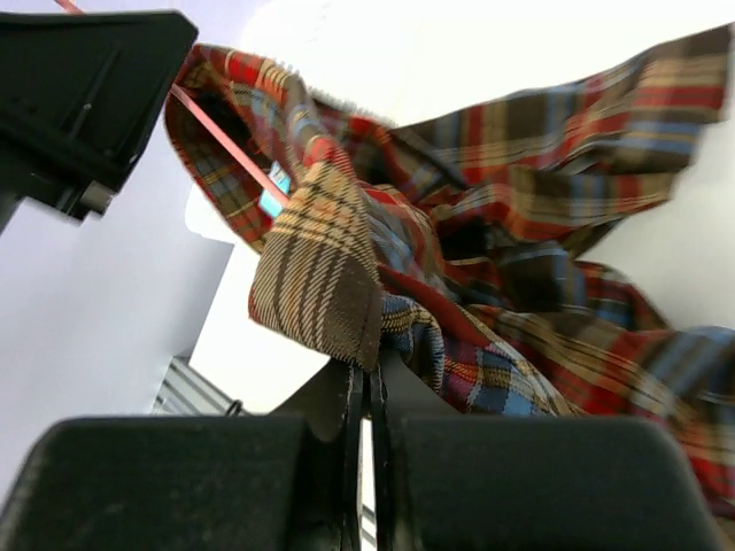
Input: Which sits in front relative to the camera, the spot at (446, 184) or the spot at (628, 183)?
Output: The spot at (628, 183)
Input: Which sits in front relative to the camera, the spot at (548, 60) or the spot at (626, 60)?
Output: The spot at (626, 60)
Input: Which sits in front relative to the camera, the spot at (110, 372) or the spot at (602, 207)?
Output: The spot at (602, 207)
Input: Quick check: how far is the spot at (446, 184) from the spot at (602, 207)?
Output: Roughly 148 millimetres
Input: How far is the spot at (502, 203) from me, looking through this camera?
Output: Roughly 404 millimetres
